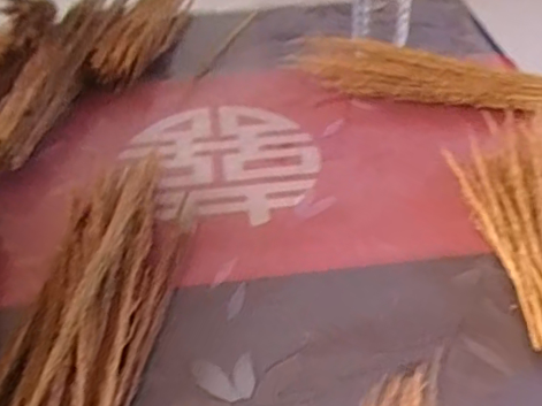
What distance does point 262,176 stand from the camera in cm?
61.9

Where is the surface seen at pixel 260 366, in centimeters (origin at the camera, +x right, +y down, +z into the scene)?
(-0.7, 11.6, 46.0)

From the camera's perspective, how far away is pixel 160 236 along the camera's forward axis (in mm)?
535

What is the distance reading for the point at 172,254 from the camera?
530mm

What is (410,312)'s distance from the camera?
0.487 metres

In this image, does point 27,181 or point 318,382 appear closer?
point 318,382

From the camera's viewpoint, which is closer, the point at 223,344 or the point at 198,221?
the point at 223,344

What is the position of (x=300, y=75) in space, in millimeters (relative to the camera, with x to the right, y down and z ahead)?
(34, -145, 731)

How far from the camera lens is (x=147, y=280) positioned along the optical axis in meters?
0.499

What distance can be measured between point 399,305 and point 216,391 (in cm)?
15.2

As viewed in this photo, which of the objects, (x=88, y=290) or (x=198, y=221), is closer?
(x=88, y=290)

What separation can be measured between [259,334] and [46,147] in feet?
1.052

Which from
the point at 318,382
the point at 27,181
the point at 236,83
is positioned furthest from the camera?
the point at 236,83

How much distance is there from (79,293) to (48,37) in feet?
1.258

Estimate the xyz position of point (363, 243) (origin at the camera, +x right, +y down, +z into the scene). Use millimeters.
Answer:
(79, 35, 555)

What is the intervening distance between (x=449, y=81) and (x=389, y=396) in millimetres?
440

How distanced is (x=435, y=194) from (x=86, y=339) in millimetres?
331

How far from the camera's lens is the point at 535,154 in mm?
559

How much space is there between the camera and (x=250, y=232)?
55.6cm

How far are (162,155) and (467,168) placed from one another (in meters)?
0.288

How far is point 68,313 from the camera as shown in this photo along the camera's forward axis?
447 millimetres

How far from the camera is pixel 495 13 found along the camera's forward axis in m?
2.439

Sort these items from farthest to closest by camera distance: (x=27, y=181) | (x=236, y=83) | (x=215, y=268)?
(x=236, y=83), (x=27, y=181), (x=215, y=268)
